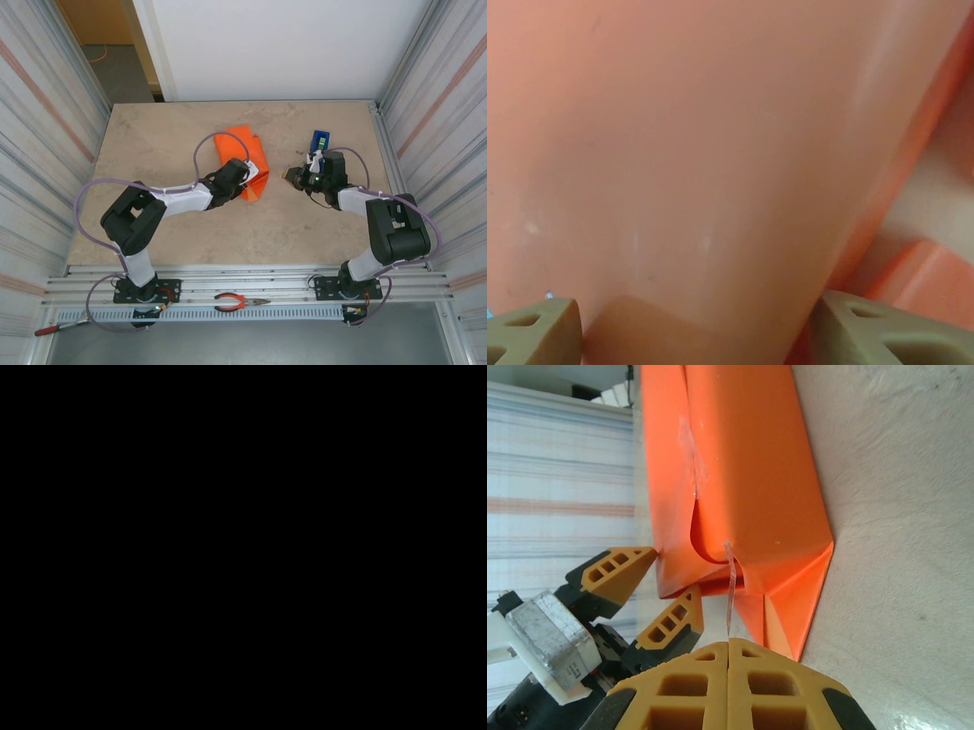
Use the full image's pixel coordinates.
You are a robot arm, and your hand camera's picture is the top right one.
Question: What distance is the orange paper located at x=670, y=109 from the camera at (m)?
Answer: about 0.088 metres

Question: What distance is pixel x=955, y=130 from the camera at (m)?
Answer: about 0.131 metres

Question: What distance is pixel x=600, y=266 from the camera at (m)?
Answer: about 0.093 metres

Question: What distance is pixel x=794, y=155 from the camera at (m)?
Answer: about 0.077 metres

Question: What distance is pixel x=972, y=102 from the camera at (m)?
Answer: about 0.130 metres

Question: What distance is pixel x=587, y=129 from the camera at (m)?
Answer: about 0.098 metres

